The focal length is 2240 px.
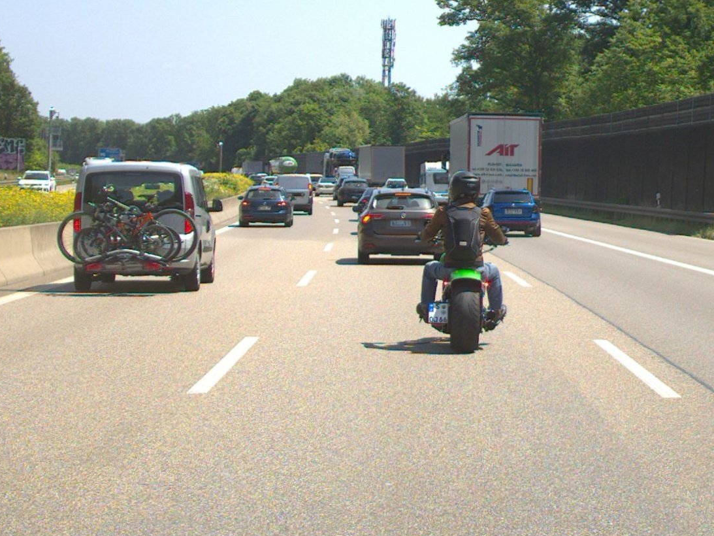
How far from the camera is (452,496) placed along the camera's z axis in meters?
11.2

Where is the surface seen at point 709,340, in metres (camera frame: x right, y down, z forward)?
(3.60, 0.74, 22.78)

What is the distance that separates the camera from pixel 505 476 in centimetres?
1190

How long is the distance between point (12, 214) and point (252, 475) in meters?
24.3

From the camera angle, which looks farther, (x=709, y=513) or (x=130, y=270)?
(x=130, y=270)

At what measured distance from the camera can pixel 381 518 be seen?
34.6ft

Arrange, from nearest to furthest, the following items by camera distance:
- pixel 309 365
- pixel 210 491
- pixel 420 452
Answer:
pixel 210 491, pixel 420 452, pixel 309 365

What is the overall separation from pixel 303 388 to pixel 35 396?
2.02 metres

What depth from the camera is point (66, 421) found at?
1471 cm

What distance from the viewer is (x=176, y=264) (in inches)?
1175

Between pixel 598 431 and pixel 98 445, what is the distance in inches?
125

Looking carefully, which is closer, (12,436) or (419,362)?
(12,436)

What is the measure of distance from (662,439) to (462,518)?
11.6 ft

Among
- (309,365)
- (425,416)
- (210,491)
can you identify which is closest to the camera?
(210,491)

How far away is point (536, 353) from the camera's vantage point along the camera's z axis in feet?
67.3

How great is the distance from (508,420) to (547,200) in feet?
205

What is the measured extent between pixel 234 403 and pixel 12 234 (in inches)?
702

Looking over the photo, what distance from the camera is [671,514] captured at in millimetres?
10514

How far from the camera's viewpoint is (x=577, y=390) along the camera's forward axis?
1701 centimetres

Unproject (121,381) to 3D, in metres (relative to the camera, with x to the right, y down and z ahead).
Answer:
(-1.85, 0.88, 17.70)

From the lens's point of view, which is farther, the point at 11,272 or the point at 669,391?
the point at 11,272

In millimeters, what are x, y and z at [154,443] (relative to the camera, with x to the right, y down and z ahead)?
(-1207, 1040, 13471)

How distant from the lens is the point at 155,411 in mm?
15449
